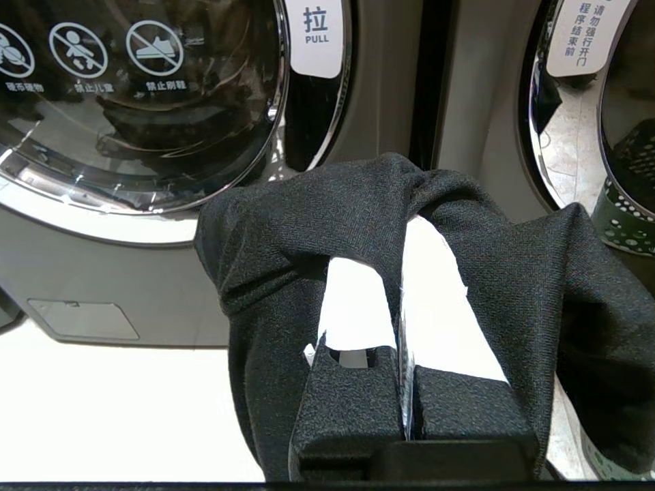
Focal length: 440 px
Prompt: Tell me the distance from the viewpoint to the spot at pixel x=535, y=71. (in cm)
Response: 41.7 cm

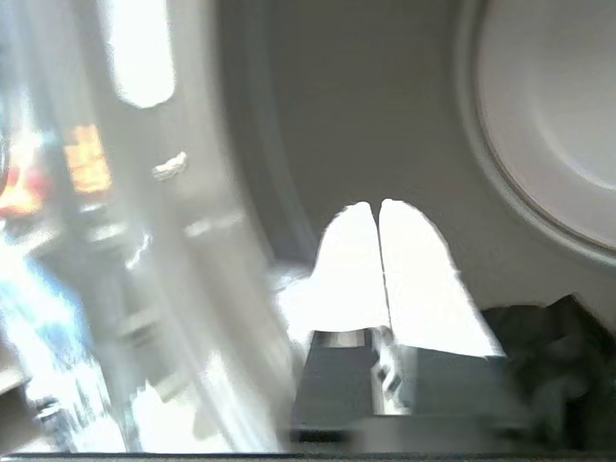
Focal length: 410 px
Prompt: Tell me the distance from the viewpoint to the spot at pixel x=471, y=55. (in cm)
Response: 64.8 cm

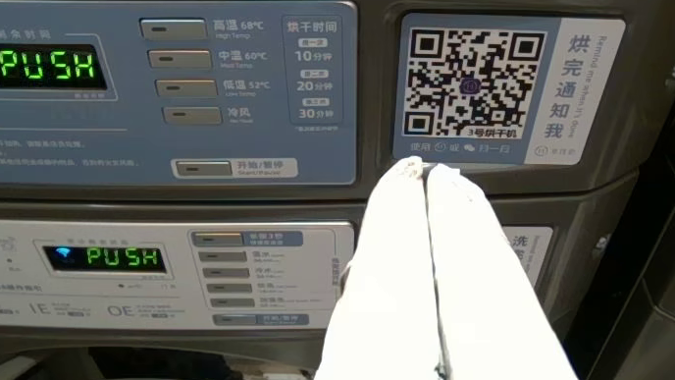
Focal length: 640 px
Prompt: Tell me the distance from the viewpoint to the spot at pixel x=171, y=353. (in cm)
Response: 49.9 cm

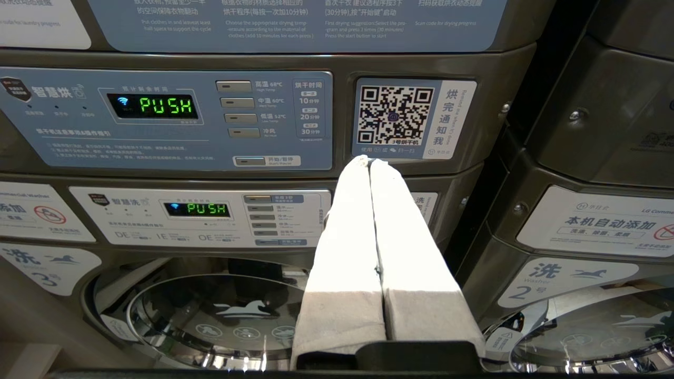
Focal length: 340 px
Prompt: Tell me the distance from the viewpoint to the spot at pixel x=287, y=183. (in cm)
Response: 35.6 cm

